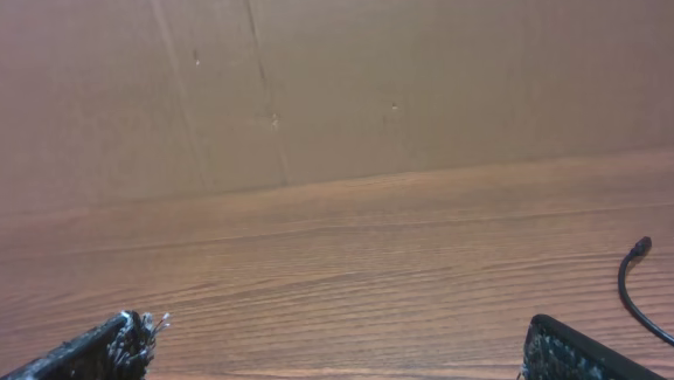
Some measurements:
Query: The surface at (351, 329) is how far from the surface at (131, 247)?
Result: about 37.4 centimetres
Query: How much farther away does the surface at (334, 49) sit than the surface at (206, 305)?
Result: about 15.9 centimetres
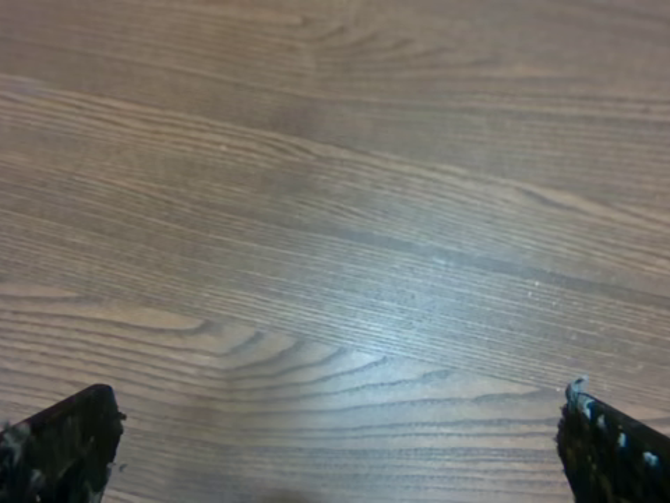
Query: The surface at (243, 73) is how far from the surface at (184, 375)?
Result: about 25.3 centimetres
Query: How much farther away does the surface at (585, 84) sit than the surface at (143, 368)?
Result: about 8.7 centimetres
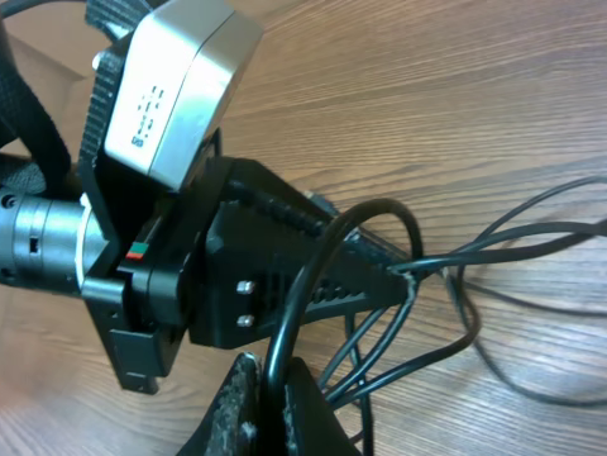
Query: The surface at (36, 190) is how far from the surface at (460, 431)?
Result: about 35.2 centimetres
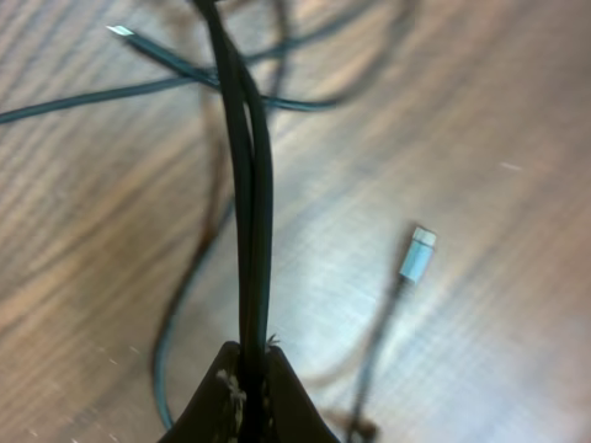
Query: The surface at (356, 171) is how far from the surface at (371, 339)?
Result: about 9.9 centimetres
